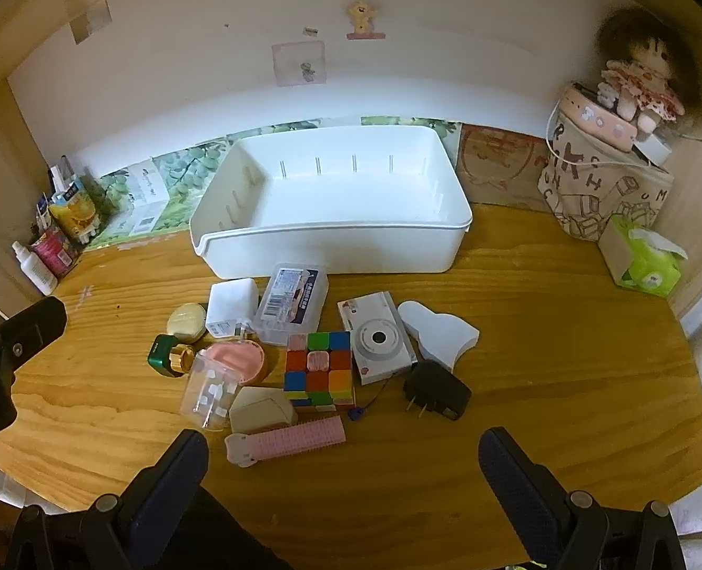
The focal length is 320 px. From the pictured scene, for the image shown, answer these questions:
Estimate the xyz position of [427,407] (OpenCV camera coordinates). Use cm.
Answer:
(7.0, 10.8, 27.1)

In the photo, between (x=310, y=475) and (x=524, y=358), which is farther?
(x=524, y=358)

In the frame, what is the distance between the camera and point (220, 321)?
1.040 ft

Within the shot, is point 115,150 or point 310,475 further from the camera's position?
point 115,150

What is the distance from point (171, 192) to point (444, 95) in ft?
1.636

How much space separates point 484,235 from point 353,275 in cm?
19.5

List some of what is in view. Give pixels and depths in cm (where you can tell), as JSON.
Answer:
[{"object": "clear case", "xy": [294, 303]}, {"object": "pink comb", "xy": [287, 440], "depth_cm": 24.5}, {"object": "green tissue box", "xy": [648, 261]}, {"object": "black plug adapter", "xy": [437, 390], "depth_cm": 26.5}, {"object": "printed bag", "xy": [608, 176]}, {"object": "empty white bin", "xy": [335, 203], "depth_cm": 47.2}]

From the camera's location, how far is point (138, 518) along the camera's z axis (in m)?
0.050

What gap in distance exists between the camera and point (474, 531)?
0.201 m

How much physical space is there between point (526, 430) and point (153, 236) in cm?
59.5

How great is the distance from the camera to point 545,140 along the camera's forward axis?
1.459 ft

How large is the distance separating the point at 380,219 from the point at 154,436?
388 mm

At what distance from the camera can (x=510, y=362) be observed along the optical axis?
302 millimetres

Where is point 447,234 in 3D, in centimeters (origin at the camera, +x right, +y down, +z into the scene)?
(9.7, -5.4, 31.9)

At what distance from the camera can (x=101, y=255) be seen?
18.50 inches

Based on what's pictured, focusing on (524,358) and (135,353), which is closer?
(524,358)

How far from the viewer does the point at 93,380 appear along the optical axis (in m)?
0.309

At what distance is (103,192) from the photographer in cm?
50.9
